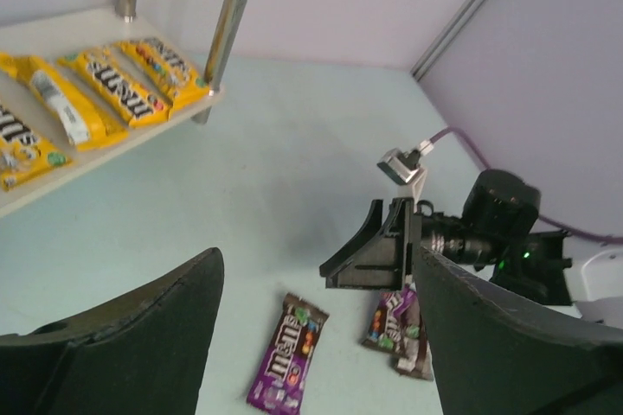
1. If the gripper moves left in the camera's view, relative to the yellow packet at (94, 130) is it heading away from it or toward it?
Toward it.
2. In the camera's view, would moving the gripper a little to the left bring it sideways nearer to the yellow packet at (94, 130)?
Yes.
